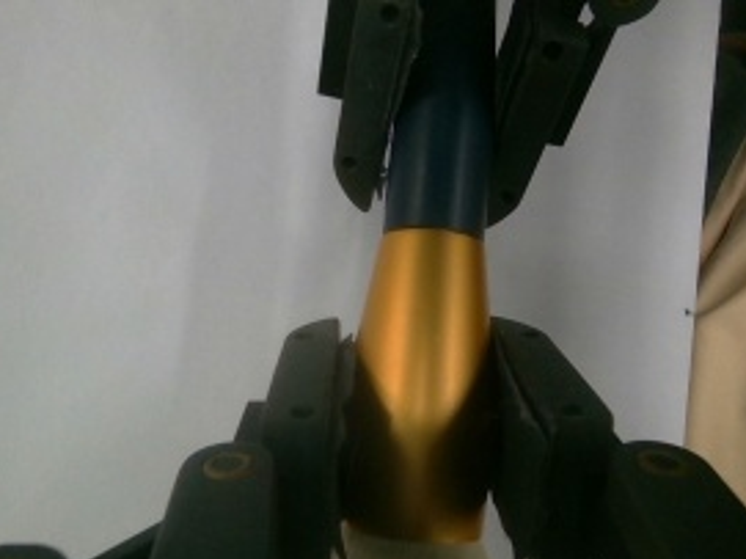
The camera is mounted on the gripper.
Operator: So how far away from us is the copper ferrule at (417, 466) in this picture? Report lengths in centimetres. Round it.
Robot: approximately 8 centimetres
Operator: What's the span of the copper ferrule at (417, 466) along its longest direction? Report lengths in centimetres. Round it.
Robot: approximately 4 centimetres
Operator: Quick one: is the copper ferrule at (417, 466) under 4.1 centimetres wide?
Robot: yes
